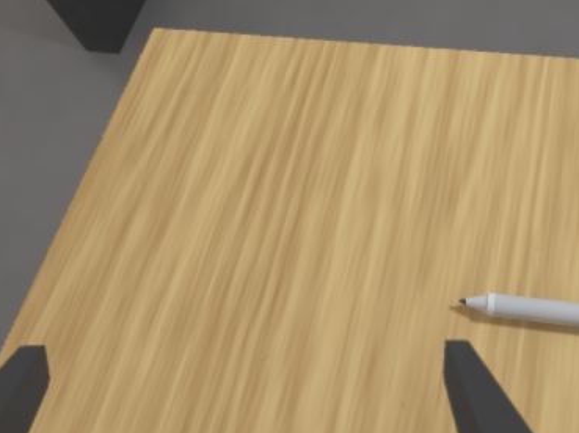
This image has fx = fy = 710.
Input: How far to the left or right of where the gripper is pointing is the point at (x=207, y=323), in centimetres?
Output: 2 cm left, approximately.
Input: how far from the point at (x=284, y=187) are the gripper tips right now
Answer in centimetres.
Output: The point at (x=284, y=187) is 16 cm away.
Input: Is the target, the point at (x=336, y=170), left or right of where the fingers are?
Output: I'm going with right.
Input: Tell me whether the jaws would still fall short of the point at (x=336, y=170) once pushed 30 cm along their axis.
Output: Nope.
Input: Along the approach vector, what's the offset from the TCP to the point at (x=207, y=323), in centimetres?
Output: Looks like 11 cm.
